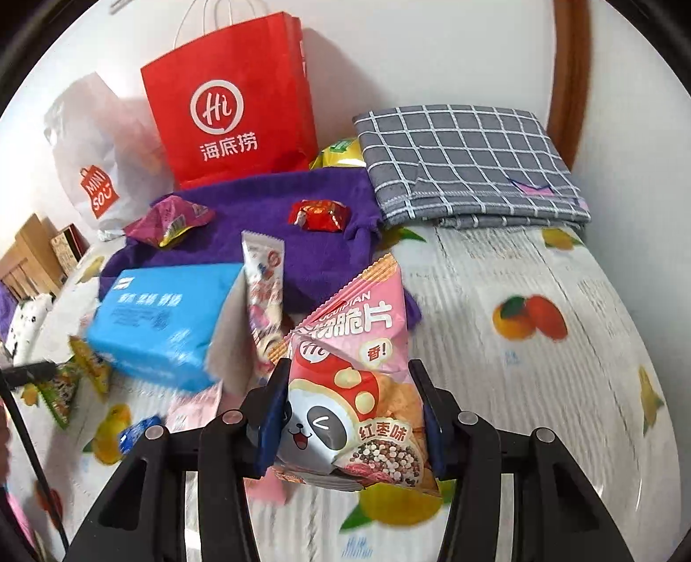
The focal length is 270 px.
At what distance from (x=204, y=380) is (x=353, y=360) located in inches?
4.41

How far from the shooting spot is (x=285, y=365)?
0.099 metres

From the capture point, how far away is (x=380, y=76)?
35.0 centimetres

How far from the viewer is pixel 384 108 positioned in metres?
0.368

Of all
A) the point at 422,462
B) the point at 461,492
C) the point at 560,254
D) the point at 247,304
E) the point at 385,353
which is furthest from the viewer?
the point at 560,254

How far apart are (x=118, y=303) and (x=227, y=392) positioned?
0.130m

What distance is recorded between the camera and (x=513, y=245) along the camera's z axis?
0.268 meters

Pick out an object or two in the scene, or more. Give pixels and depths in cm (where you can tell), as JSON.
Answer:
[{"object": "purple cloth", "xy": [274, 216], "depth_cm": 33.0}, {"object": "white Miniso bag", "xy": [98, 163]}, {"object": "red paper bag", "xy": [230, 106], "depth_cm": 28.7}, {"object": "small red sweet", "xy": [319, 215], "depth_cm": 28.7}, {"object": "pink panda snack bag", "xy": [358, 393], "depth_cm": 8.4}, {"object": "folded grey checked cloth", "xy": [469, 163], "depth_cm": 32.7}]

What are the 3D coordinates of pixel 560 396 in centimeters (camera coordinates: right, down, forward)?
(16.3, 8.5, 14.3)

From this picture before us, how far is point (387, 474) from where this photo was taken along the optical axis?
6.7 centimetres

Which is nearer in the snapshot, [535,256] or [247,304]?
[247,304]

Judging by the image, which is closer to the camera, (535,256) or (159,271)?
(159,271)

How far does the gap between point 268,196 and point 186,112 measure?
0.187 metres

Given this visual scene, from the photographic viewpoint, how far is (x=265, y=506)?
11.8 centimetres

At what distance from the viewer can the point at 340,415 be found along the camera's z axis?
0.079 meters

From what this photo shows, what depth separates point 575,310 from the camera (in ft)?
0.638

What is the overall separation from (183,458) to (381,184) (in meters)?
0.306

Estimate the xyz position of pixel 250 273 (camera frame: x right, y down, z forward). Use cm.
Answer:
(-6.8, -0.6, 18.6)
